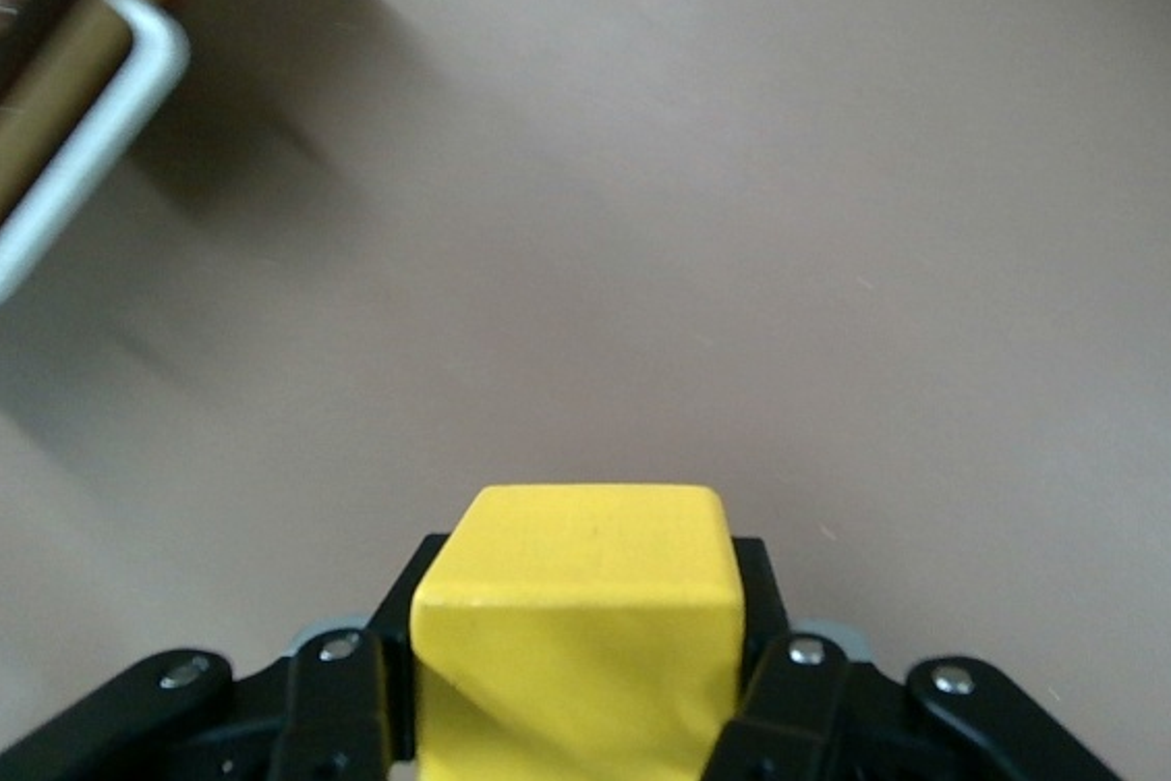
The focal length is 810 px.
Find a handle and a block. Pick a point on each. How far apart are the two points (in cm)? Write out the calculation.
Handle: at (90, 172), depth ~ 35.2 cm
Block: at (573, 608), depth ~ 11.3 cm
Gap across the image ~ 25.7 cm
Depth gap = 35.2 - 11.3 = 23.9 cm
Distance = sqrt(gap across the image**2 + depth gap**2) = sqrt(25.7**2 + 23.9**2) = 35.1 cm
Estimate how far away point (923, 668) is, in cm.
11.1
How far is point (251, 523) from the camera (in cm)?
49.9
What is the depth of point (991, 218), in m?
0.442
